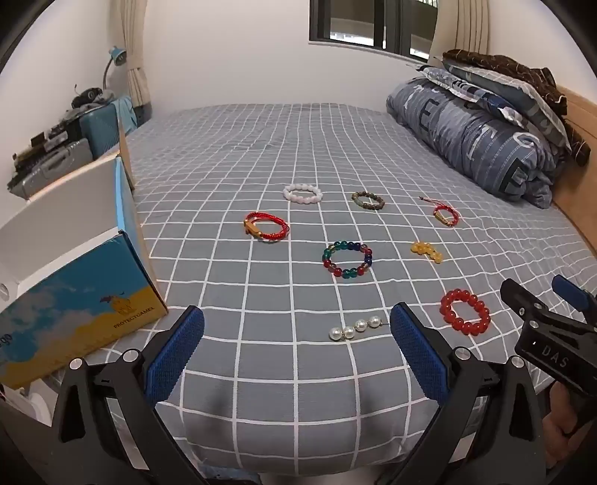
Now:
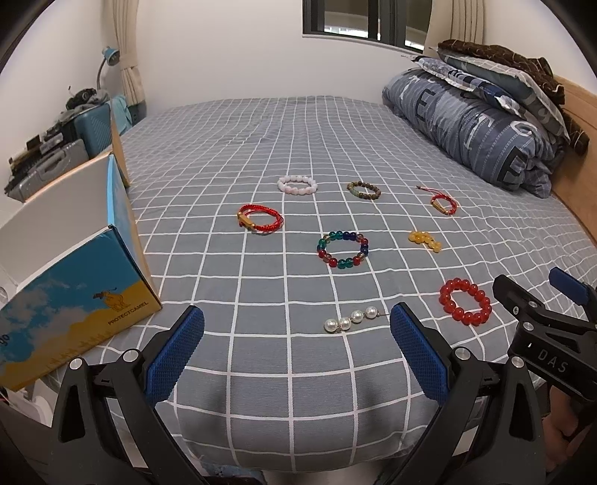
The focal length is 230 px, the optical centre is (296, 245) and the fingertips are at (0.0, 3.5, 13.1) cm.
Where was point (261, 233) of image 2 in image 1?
[267, 242]
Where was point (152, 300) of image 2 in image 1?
[158, 305]
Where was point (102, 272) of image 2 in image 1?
[110, 277]
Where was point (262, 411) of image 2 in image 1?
[267, 416]
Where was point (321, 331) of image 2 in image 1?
[326, 339]
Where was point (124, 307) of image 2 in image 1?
[130, 311]
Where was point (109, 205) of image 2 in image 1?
[118, 209]
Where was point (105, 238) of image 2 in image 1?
[115, 243]
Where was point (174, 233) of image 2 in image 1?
[180, 239]
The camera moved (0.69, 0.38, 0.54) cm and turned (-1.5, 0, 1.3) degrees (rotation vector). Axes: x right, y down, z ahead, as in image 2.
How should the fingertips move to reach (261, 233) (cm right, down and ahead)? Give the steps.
In image 1: (267, 242)
Lens distortion: small
Without the rotation = (267, 242) rotated by (1.5, 0, -1.3) degrees = (267, 237)
Parallax in x = 267 - 261 = 6 px, too small to triangulate
Depth by eye ~ 29.8 cm
Right of the camera ~ -4.7 cm
Down from the camera ~ -1.5 cm
From the fingertips = (right, down, depth) - fingertips = (-4.7, -1.5, 29.8) - (0.0, 3.5, 13.1) = (-4.7, -5.0, 16.7) cm
Is that point where the fingertips would close? no
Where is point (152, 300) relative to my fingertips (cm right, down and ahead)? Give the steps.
In image 1: (158, 305)
Lens distortion: too large to triangulate
Depth by eye ~ 19.5 cm
Right of the camera ~ -14.7 cm
Down from the camera ~ 5.6 cm
From the fingertips = (right, down, depth) - fingertips = (-14.7, 5.6, 19.5) - (0.0, 3.5, 13.1) = (-14.7, 2.1, 6.4) cm
Is that point where the fingertips would close? no
